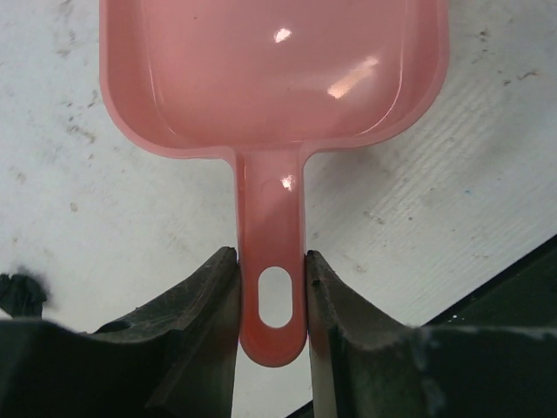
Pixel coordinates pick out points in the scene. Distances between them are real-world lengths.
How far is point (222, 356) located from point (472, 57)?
0.178 metres

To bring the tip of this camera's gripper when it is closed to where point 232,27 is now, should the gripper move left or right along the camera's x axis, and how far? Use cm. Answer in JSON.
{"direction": "left", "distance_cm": 1.9}

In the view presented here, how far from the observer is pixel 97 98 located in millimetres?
242

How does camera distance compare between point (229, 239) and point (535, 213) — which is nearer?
point (535, 213)

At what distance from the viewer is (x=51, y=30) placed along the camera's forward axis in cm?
23.2

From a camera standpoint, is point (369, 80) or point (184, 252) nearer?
point (369, 80)

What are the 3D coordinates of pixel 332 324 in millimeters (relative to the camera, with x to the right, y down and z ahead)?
(11, 23, 75)

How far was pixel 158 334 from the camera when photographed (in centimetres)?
6.2

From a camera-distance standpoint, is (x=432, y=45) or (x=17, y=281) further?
(x=17, y=281)

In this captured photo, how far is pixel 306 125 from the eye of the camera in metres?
0.169

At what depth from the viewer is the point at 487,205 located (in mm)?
207

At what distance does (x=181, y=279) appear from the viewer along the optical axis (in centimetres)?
28.5

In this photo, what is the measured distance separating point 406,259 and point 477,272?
4.2 centimetres

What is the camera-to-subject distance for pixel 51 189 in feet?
0.926

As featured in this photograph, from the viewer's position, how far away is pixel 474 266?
0.729 feet

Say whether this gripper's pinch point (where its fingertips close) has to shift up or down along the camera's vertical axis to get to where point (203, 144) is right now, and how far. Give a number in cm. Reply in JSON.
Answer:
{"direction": "up", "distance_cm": 4.8}

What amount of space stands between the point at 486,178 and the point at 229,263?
15.5 cm

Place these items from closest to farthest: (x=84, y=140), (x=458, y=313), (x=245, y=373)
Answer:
(x=458, y=313) → (x=84, y=140) → (x=245, y=373)

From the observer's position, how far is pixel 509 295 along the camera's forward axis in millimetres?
224

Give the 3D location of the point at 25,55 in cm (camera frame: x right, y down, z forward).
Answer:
(-16.3, -9.9, 24.4)

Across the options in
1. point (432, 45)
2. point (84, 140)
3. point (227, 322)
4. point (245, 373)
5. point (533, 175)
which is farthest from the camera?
point (245, 373)

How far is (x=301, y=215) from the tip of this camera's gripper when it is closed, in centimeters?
2.1

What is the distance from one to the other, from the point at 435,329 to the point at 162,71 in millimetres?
180

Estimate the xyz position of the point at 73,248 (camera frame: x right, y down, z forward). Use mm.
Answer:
(-163, 32, 301)

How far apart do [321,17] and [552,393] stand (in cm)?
17.1

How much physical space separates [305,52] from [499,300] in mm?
186

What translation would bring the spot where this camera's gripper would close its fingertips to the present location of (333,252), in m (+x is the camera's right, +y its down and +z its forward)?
(0.038, 0.010, 0.094)
